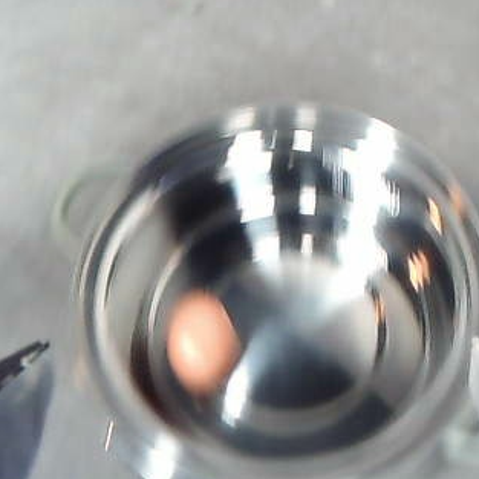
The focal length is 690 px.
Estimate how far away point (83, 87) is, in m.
0.608
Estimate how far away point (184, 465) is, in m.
0.348
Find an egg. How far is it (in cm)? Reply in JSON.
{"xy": [202, 338], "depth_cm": 44.0}
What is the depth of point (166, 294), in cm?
43.3
